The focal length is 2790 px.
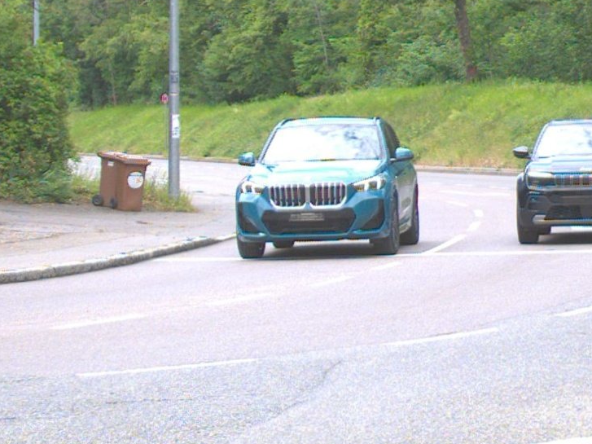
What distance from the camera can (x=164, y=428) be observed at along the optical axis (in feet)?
44.5

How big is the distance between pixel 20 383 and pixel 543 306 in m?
7.41

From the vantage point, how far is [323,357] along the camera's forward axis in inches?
703

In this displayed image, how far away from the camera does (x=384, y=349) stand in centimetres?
1860

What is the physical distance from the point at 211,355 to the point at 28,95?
97.7 feet

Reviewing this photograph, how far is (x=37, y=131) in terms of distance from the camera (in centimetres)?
4745

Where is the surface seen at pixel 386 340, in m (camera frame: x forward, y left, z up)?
(19.27, -0.62, -0.81)

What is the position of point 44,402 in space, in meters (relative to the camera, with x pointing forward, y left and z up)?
(14.88, 1.33, -0.94)

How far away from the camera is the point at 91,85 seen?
4839cm

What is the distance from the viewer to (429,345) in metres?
18.8

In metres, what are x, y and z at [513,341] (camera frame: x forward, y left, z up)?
(19.09, -1.49, -0.81)

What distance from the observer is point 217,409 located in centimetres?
1446

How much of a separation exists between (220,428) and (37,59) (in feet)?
114

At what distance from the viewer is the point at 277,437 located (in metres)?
13.1

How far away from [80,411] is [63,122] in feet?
110

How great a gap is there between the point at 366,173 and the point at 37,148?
16.3 m

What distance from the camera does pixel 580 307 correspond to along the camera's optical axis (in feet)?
74.5
